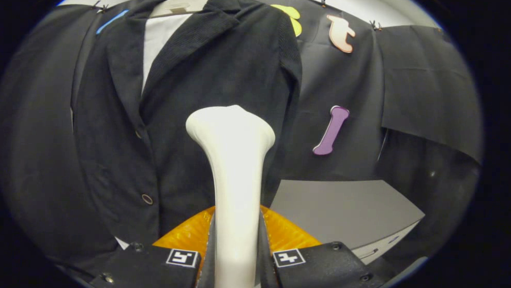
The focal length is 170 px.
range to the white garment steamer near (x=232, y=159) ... 125 mm.
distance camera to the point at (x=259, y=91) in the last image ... 216 mm.
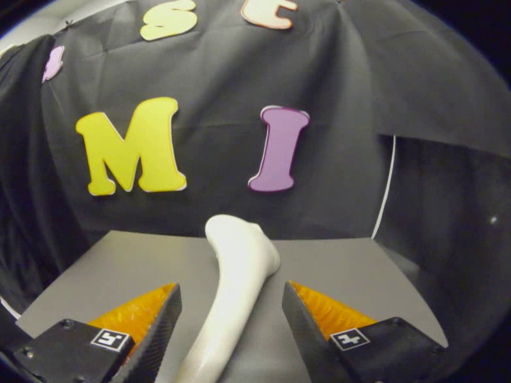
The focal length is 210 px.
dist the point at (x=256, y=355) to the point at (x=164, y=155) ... 557 mm.
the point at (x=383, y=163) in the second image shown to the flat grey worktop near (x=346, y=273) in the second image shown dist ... 524 mm.
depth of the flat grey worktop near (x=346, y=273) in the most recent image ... 223 mm.
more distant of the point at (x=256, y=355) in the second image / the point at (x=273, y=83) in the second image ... The point at (x=273, y=83) in the second image.
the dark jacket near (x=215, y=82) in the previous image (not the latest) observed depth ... 201 mm.
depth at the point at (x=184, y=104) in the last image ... 500 mm.
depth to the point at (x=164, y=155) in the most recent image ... 533 mm.
